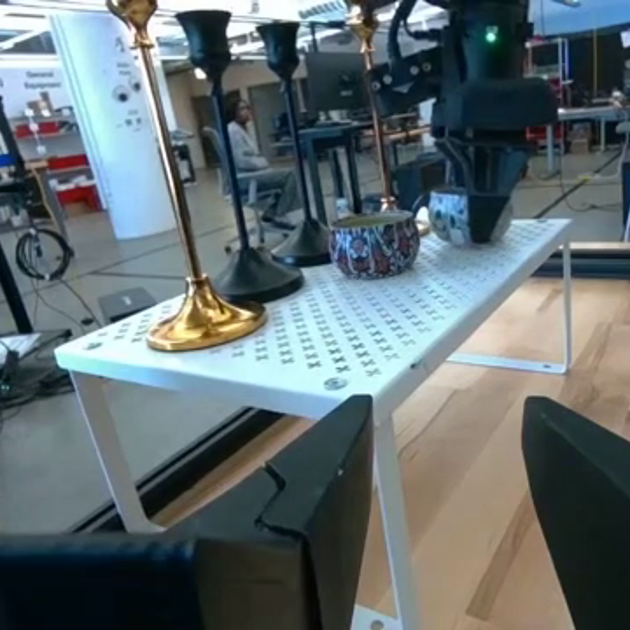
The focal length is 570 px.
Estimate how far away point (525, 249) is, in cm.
40.3
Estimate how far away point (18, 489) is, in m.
1.769
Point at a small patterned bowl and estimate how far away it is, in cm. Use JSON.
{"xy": [377, 238], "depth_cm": 39.2}
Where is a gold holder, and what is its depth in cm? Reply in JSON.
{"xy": [212, 322], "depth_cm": 32.3}
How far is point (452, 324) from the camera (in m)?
0.289
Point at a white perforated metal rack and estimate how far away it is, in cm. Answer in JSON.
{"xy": [356, 338], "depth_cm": 28.6}
